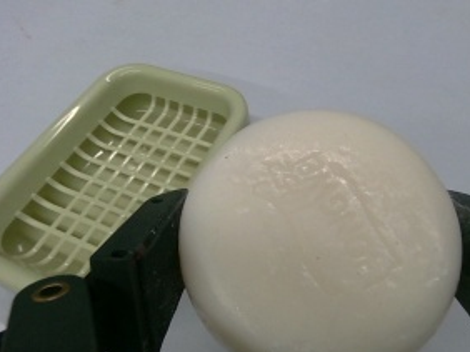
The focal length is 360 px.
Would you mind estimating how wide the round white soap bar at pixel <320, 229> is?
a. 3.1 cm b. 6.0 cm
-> b
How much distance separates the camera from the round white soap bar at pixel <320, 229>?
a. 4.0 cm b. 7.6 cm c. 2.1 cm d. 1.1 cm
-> b
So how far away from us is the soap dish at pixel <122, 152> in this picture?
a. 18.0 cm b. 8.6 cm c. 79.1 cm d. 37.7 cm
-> a
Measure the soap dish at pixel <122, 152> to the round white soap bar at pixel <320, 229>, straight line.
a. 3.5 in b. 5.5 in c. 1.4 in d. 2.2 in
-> b
